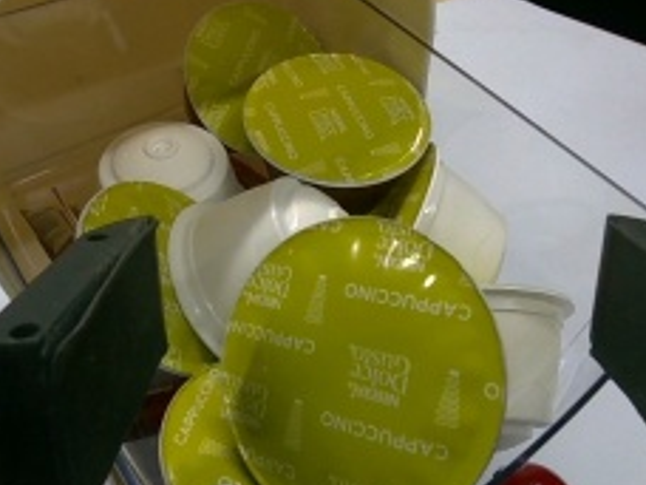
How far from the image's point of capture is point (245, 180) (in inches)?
7.39

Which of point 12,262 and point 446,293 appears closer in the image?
point 446,293

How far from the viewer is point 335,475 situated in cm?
10.5

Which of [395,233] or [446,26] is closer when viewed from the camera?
[395,233]

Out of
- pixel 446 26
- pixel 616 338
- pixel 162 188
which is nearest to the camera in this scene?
pixel 616 338

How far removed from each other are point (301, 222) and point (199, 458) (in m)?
0.06

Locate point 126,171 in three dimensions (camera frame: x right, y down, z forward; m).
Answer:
(-0.054, -0.020, 0.169)

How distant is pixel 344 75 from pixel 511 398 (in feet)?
0.33

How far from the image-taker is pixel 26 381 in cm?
6.5

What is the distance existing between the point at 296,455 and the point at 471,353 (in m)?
0.04

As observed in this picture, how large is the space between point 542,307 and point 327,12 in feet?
0.39

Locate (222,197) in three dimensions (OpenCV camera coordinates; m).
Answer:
(-0.028, -0.013, 0.175)

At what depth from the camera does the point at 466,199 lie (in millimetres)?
158

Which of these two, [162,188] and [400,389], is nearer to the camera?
[400,389]

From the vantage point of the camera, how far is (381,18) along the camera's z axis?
17.9 cm

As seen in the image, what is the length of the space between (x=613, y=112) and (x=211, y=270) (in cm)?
39.6

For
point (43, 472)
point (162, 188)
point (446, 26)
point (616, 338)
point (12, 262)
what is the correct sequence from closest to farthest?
1. point (43, 472)
2. point (616, 338)
3. point (12, 262)
4. point (162, 188)
5. point (446, 26)

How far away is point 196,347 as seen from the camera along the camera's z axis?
143 millimetres

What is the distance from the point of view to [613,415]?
26.6 cm

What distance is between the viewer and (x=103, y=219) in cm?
14.2

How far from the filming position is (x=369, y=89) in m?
0.18

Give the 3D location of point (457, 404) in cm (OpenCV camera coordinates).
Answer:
(2.1, 2.6, 9.9)

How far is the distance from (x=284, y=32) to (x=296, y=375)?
0.431 feet
